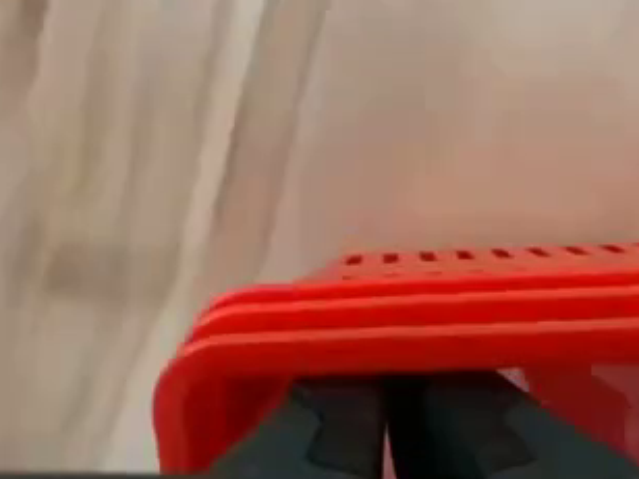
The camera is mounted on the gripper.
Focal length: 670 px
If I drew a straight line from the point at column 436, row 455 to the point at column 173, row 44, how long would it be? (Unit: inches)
Around 4.4 inches.
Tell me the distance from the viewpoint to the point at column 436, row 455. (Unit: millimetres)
About 74 millimetres.
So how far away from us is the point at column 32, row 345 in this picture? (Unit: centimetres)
16.8 centimetres, roughly.
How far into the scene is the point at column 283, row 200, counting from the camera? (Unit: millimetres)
It's about 157 millimetres away.
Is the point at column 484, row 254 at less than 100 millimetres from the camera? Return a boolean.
false
